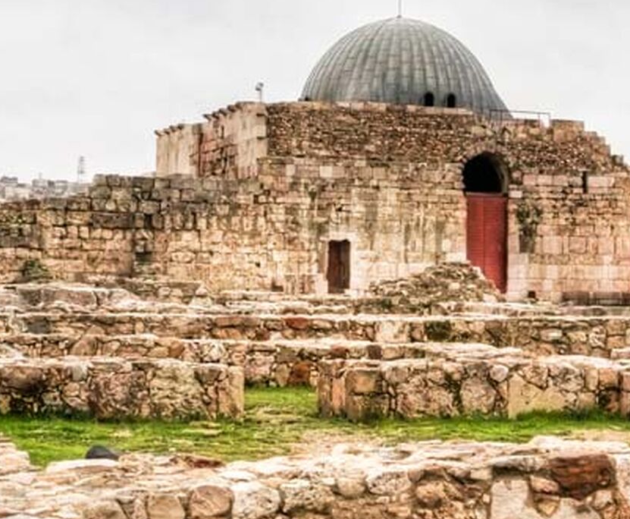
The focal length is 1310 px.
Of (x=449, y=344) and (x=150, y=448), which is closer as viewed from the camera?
(x=150, y=448)

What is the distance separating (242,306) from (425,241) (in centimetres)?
1073

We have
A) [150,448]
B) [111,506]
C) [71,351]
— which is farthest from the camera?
[71,351]

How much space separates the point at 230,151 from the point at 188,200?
356cm

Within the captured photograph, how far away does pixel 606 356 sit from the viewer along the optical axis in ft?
48.8

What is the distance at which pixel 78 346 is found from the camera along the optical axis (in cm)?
1231

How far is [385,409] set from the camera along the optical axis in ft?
35.1

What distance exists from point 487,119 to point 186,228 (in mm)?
8133

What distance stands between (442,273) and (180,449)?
13729mm

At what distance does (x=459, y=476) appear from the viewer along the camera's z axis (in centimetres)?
594

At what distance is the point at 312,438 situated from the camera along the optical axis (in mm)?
9581

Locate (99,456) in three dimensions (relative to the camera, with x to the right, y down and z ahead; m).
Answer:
(-1.11, 1.01, 6.99)

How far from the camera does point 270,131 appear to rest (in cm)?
2712

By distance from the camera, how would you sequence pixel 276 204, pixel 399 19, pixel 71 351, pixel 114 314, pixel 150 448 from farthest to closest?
pixel 399 19
pixel 276 204
pixel 114 314
pixel 71 351
pixel 150 448

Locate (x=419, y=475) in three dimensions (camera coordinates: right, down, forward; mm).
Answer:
(465, 952, 5854)

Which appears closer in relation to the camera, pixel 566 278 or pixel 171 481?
pixel 171 481

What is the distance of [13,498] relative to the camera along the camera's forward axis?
5171 millimetres

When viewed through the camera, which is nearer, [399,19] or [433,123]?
[433,123]

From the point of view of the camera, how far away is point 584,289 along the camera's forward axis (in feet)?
95.7

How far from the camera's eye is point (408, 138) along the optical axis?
28.3 metres

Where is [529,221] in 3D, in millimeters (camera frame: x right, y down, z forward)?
(4746, -838, 28771)

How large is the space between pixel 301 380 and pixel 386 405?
254 centimetres

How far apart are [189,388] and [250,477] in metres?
4.77
